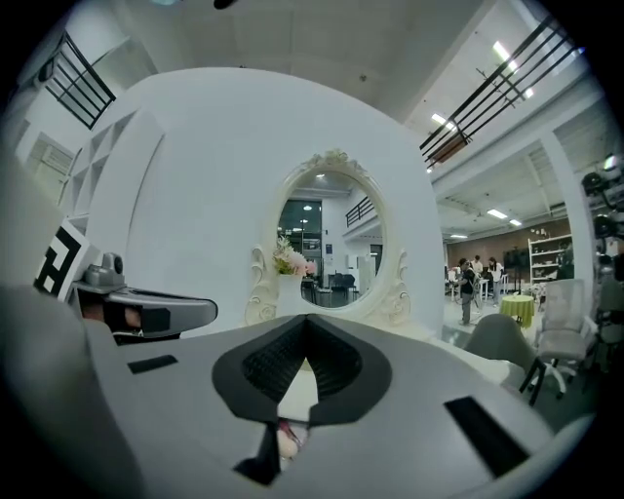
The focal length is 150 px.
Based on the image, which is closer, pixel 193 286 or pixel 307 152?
pixel 193 286

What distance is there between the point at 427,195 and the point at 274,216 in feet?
2.723

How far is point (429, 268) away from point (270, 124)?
3.461 feet

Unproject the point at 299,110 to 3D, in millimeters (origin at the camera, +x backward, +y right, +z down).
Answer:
(-630, -69, -736)

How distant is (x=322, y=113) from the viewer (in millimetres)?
646

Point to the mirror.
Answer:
(327, 240)

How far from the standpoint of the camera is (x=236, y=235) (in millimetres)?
505

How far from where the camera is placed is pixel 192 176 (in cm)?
50.0

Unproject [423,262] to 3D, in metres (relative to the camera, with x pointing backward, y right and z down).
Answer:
(-0.600, 0.526, 0.078)

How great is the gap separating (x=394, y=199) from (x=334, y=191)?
28.1 cm

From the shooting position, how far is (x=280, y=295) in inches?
16.97

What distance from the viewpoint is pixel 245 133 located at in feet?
1.856

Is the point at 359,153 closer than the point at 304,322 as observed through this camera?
No

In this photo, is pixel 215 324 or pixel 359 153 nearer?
pixel 215 324

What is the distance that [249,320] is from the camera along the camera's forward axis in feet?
1.504

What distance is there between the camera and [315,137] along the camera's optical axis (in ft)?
1.983

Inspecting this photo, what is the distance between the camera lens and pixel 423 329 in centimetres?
45.9

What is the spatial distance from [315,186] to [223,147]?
18.39 inches
